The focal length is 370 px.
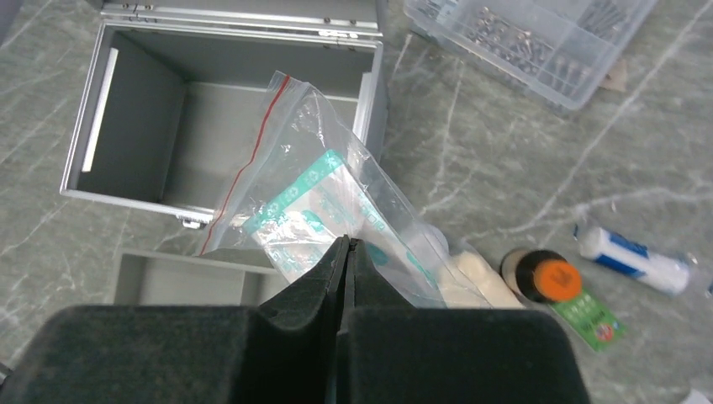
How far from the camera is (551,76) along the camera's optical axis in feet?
1.109

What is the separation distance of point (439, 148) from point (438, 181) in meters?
0.035

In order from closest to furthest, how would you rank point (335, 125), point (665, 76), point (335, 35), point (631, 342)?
point (335, 125)
point (335, 35)
point (631, 342)
point (665, 76)

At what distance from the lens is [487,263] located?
0.355 metres

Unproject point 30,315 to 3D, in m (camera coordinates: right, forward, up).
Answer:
(-0.396, 0.430, -0.137)

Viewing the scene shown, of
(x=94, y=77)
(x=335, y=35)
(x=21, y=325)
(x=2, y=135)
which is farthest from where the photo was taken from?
(x=2, y=135)

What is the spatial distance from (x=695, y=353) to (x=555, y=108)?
0.258 metres

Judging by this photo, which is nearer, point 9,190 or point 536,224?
point 536,224

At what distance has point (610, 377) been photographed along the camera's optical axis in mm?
338

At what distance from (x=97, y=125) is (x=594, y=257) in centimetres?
46.2

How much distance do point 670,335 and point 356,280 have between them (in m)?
0.388

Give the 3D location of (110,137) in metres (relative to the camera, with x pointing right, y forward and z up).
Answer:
(-0.234, 0.334, 0.058)

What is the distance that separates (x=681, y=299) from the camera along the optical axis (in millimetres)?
337

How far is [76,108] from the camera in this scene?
45.4 centimetres

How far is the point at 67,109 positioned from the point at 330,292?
536mm

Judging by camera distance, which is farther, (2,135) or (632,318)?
(2,135)

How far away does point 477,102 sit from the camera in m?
0.385

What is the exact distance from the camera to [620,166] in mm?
358

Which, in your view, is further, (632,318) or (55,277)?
(55,277)

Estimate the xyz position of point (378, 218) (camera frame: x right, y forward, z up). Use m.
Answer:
(0.007, 0.156, -0.008)

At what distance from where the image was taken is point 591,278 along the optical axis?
350 millimetres

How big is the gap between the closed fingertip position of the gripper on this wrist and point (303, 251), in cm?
2.8

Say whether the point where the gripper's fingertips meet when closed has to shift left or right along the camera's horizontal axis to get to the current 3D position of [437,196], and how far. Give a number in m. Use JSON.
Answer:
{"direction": "right", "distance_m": 0.083}

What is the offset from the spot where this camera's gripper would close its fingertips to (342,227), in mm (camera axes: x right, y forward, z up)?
(-3, 11, 7)

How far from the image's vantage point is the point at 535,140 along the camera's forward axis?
1.221 ft

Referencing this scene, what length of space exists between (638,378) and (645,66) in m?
0.303

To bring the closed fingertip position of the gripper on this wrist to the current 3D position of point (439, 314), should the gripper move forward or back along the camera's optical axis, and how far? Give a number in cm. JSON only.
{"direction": "back", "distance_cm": 11.6}
